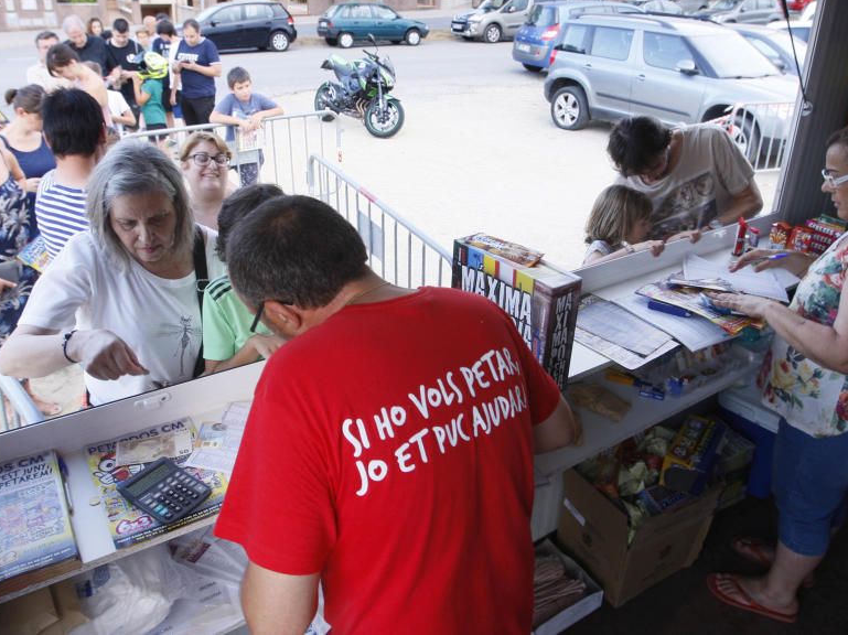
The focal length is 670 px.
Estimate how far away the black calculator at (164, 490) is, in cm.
156.8
